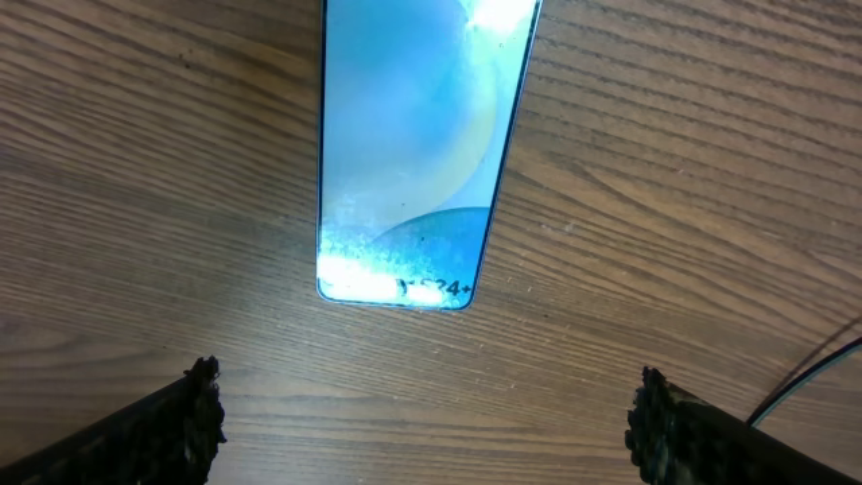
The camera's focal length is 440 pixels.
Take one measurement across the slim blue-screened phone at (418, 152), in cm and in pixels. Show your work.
True size ≈ 7.4 cm
Edges: (319, 149), (504, 155)
Apparent size = √((504 − 319)² + (155 − 149)²) = 185 px
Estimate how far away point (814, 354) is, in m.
0.263
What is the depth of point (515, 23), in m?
0.154
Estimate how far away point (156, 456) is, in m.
0.075
